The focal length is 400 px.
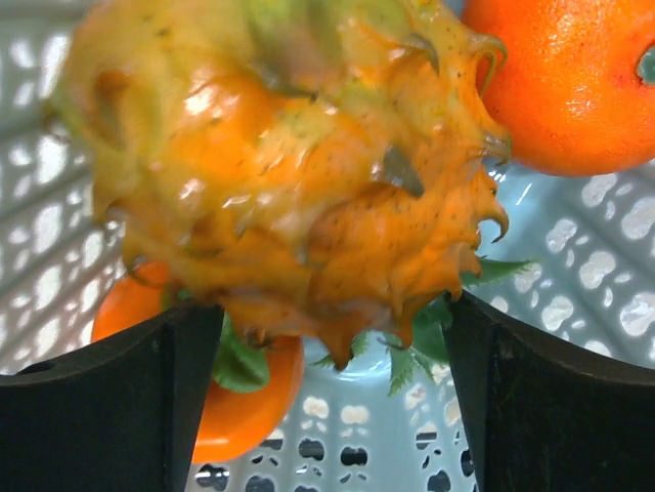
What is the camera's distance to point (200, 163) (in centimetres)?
8.0

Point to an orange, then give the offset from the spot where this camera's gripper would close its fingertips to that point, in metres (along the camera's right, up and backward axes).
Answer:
(573, 82), offset (0.071, 0.065, 0.033)

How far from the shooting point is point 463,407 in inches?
4.90

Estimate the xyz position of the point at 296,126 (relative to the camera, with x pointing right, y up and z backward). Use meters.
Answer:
(-0.008, 0.025, -0.080)

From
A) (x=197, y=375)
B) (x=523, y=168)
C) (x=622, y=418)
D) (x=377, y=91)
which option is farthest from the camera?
(x=523, y=168)

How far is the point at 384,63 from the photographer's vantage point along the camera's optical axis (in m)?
0.083

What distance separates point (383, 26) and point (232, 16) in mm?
31

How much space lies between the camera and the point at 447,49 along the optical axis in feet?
0.309

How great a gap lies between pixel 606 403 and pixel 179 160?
0.085 meters

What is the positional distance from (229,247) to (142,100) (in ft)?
0.113

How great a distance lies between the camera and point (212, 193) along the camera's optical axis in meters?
0.082

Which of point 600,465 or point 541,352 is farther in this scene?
point 541,352

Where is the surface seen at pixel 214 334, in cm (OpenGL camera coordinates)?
(-4.1, -2.9, -13.8)

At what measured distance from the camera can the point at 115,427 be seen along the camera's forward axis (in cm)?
7.7

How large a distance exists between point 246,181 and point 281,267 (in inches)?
0.82

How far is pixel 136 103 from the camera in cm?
8.1

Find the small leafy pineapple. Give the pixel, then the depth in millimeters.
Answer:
(297, 174), 80 millimeters

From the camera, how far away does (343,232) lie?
0.088m

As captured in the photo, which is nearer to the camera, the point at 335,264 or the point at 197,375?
the point at 335,264
